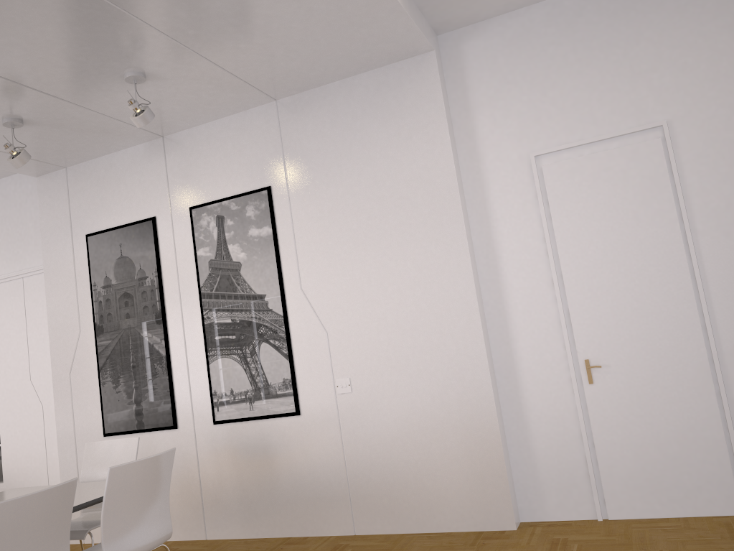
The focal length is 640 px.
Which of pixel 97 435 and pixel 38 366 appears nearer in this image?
pixel 97 435

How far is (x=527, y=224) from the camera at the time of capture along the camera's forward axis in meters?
4.39

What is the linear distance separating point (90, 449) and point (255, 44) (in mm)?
2974

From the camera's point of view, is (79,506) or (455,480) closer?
(79,506)

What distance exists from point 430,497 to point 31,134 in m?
4.08

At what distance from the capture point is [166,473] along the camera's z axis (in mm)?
3384

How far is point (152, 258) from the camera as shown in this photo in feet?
17.7

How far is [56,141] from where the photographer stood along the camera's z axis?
518 cm

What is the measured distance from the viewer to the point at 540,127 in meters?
4.38

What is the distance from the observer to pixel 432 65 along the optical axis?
4535mm

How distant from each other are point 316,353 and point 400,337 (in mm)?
671

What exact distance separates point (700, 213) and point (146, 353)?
14.1 feet

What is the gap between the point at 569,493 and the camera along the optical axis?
13.8ft

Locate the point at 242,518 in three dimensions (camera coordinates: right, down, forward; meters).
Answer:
(-0.96, 1.87, 4.95)

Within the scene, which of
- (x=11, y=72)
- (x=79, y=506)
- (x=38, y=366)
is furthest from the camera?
(x=38, y=366)

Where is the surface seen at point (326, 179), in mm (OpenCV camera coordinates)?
(-305, -724, 4811)

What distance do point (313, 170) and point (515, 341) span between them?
1964 millimetres

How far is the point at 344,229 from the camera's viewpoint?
4.73 meters

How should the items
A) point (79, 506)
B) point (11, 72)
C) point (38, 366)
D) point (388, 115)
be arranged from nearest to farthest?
point (79, 506), point (11, 72), point (388, 115), point (38, 366)

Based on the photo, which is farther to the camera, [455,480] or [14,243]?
[14,243]

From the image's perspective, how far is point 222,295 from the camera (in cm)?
509

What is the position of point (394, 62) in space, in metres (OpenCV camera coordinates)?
(0.21, -1.56, 4.63)

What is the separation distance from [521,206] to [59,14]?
10.0 ft
